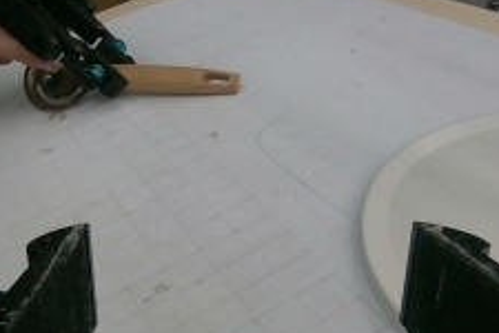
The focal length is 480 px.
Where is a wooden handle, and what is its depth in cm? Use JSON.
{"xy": [151, 78], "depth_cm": 40.9}
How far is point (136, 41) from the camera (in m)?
0.514
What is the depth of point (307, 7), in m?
0.494
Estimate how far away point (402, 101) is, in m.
0.346
